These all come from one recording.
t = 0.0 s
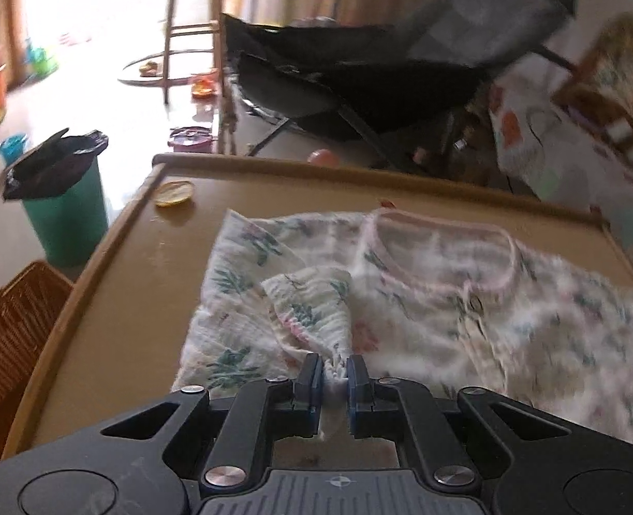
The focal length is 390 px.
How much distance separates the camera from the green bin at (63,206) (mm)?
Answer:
718
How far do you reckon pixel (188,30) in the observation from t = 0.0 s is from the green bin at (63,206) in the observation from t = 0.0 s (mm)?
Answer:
1303
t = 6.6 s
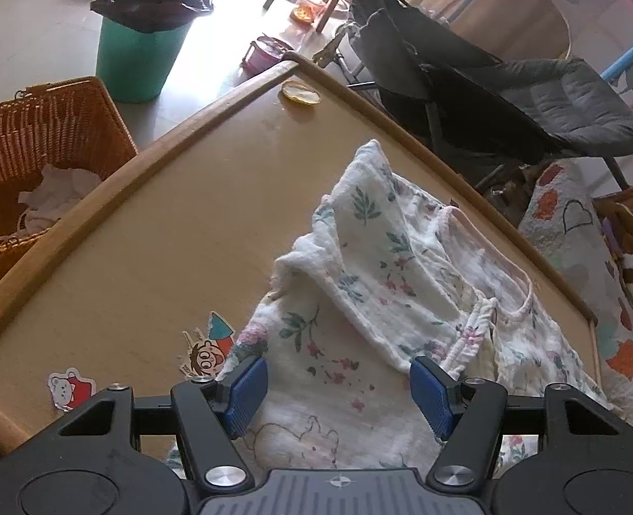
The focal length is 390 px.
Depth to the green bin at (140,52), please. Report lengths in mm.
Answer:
700
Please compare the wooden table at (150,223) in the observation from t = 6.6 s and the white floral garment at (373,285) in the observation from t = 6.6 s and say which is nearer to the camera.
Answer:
wooden table
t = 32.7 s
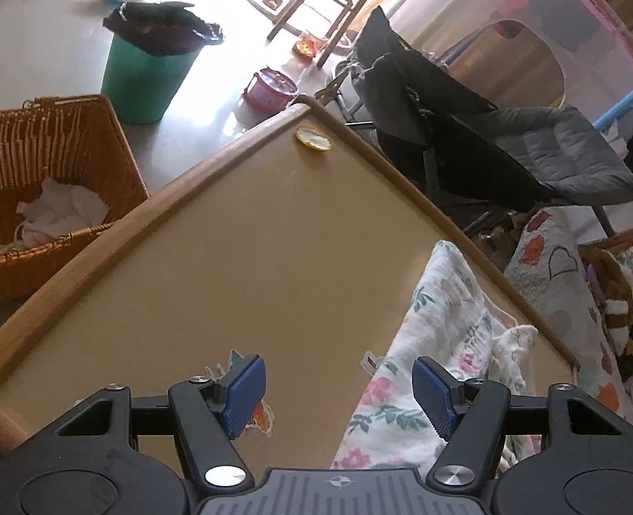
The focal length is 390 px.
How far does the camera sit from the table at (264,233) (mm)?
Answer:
239
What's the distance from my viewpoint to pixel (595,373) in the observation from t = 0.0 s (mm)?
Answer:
201
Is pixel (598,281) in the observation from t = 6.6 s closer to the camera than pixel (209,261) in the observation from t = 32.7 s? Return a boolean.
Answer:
false
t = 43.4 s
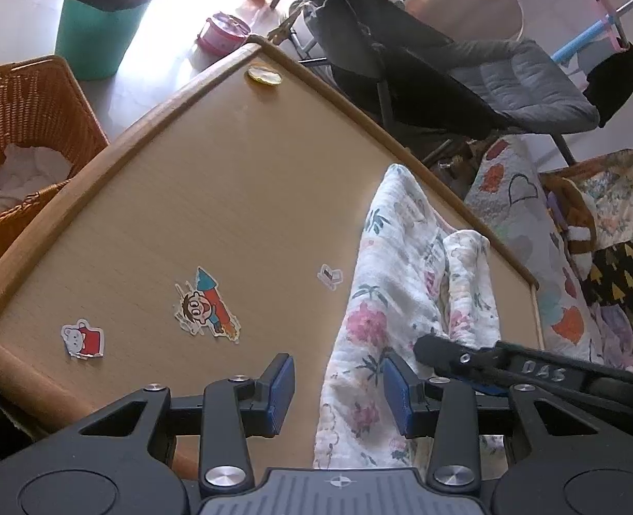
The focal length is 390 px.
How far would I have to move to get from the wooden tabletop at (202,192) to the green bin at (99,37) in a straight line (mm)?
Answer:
735
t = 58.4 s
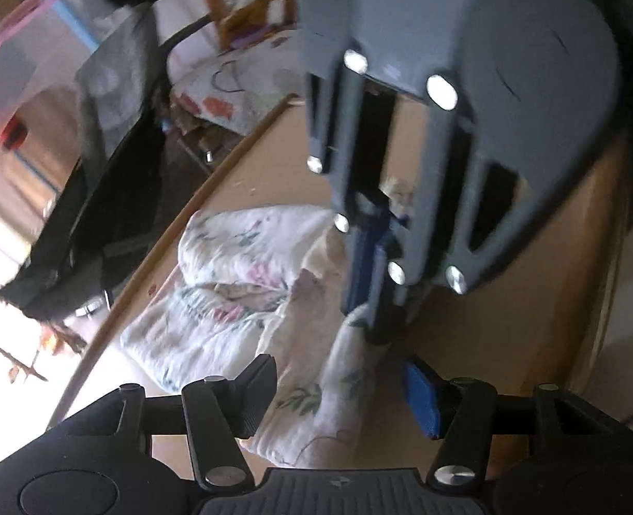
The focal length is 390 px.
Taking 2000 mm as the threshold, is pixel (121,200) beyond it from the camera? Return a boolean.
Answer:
false
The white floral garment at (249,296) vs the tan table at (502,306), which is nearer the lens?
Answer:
tan table
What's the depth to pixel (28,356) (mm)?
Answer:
1578
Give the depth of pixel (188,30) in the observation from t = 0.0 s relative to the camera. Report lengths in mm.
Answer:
1575
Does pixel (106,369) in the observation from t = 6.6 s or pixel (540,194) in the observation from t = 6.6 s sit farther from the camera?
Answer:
pixel (540,194) in the observation from t = 6.6 s
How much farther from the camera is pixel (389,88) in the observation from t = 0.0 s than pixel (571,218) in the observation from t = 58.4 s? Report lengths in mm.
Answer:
502
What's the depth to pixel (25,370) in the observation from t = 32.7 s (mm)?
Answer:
116
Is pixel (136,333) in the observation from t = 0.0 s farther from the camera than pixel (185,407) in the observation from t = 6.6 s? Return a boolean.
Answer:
true
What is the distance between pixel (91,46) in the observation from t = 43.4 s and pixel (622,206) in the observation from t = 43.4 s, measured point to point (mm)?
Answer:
1798
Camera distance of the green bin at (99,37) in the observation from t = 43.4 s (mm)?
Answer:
649
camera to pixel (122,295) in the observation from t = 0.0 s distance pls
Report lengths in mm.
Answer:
219
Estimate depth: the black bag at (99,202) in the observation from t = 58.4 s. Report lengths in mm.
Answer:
698
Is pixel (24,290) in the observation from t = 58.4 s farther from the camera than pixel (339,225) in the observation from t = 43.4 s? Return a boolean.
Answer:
true
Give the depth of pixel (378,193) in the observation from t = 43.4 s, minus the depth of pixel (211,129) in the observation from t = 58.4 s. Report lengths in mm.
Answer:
-932
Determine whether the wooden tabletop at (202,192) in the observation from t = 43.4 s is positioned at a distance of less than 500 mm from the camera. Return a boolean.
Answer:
true
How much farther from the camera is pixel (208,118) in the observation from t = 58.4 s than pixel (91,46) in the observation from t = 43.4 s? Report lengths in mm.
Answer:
538
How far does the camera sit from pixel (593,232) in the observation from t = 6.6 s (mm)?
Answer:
905
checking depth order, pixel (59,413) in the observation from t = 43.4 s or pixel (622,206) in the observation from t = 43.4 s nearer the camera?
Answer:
pixel (59,413) in the observation from t = 43.4 s
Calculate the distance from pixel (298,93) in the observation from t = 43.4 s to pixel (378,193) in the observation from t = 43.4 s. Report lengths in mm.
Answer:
131
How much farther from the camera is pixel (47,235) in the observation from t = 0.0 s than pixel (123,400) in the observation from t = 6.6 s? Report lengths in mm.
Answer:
673
